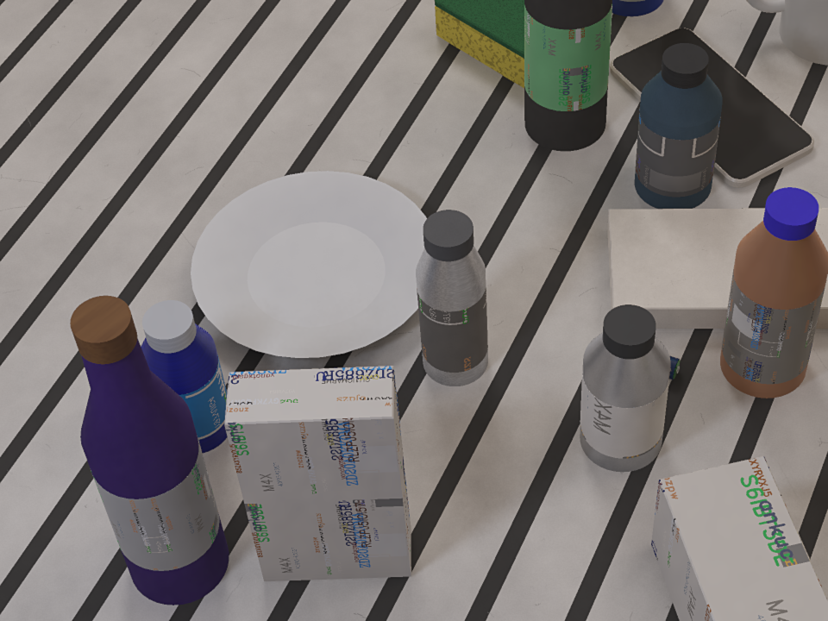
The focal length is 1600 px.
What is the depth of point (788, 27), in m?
1.21
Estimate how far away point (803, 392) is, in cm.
101.8
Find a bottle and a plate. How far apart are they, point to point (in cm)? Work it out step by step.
Bottle: pixel (678, 131), depth ≈ 106.2 cm
Plate: pixel (310, 264), depth ≈ 110.4 cm
Offset in the image plane ≈ 26.1 cm
Depth offset = 110.4 − 106.2 = 4.2 cm
Total distance = √(offset in the image plane² + depth offset²) = √(26.1² + 4.2²) = 26.4 cm
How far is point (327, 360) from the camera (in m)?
1.05
